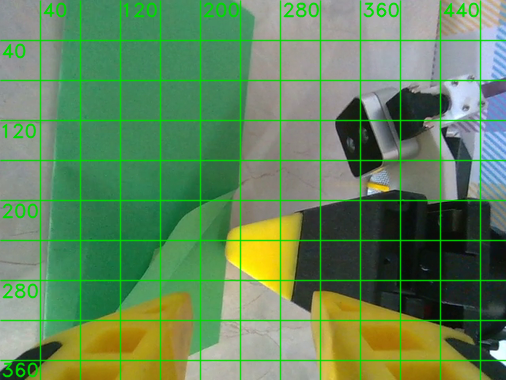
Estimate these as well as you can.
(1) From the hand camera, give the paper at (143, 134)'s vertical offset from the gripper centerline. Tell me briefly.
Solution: 34 millimeters up relative to the gripper axis.
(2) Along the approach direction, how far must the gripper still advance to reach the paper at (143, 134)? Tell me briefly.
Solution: 68 millimeters along the approach axis.
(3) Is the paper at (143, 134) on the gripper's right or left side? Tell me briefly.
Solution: Looks like left.
